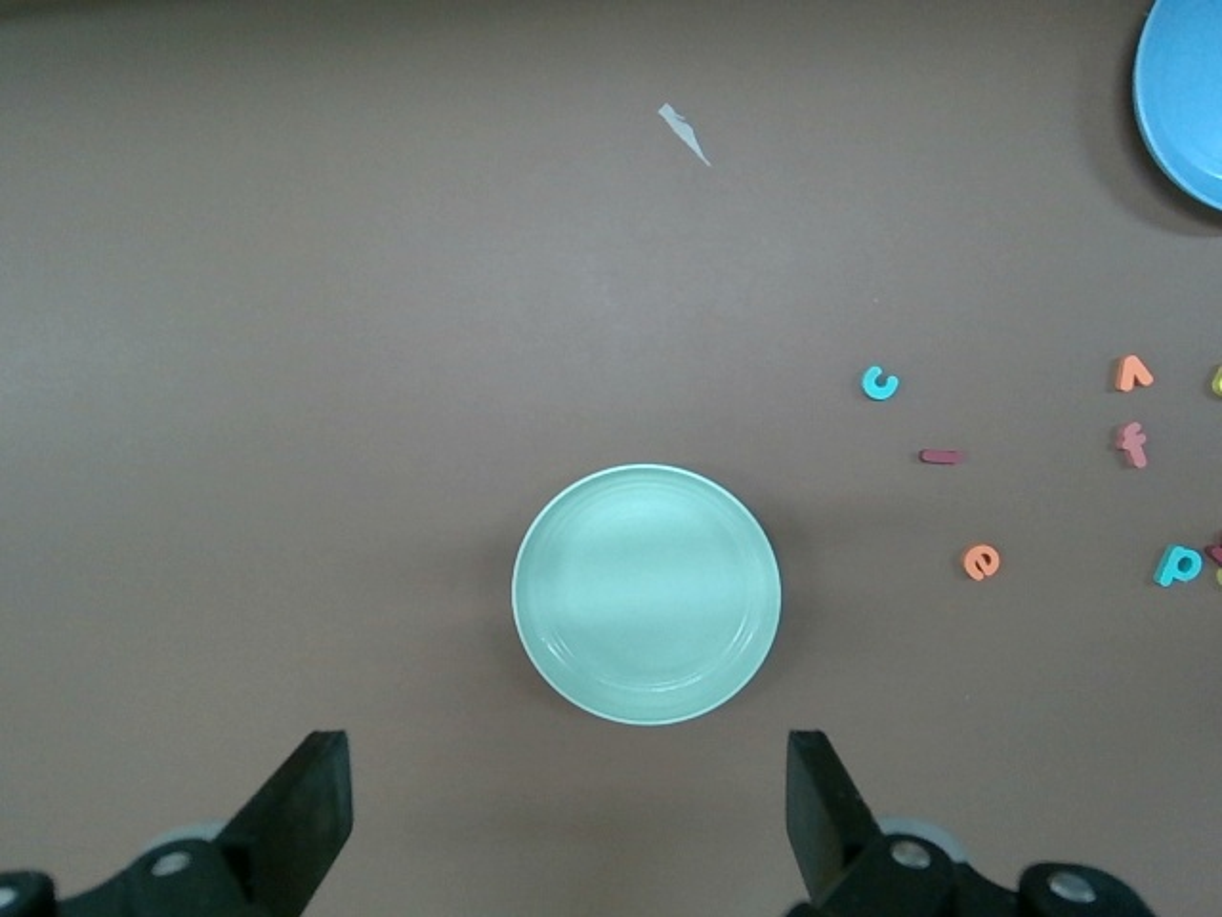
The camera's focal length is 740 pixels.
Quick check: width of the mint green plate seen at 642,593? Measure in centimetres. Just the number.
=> 19.6
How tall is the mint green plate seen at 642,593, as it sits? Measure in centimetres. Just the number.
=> 2.0
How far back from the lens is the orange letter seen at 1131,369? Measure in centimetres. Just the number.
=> 52.6
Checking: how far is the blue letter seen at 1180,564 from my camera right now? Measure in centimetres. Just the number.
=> 54.6
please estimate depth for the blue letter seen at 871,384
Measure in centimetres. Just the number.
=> 53.7
